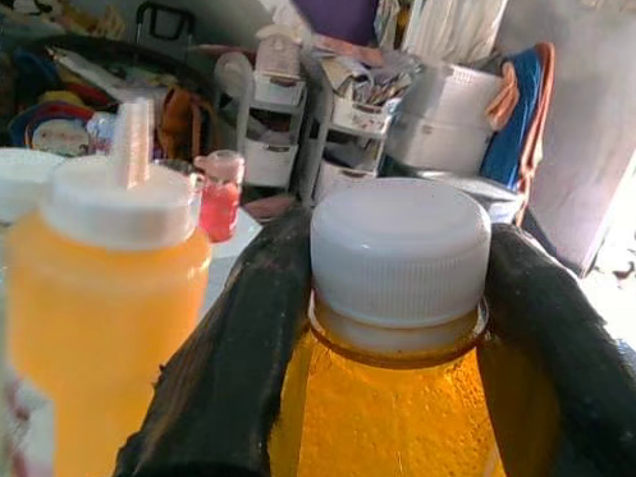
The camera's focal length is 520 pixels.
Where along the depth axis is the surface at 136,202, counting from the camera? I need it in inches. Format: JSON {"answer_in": 5.1}
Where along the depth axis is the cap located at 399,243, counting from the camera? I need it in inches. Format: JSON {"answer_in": 2.9}
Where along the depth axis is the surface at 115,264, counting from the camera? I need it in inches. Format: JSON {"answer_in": 5.2}
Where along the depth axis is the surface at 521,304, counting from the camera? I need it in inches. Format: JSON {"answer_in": 2.8}
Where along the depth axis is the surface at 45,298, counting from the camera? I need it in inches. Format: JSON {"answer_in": 5.4}
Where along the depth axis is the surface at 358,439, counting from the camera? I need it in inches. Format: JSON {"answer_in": 3.5}
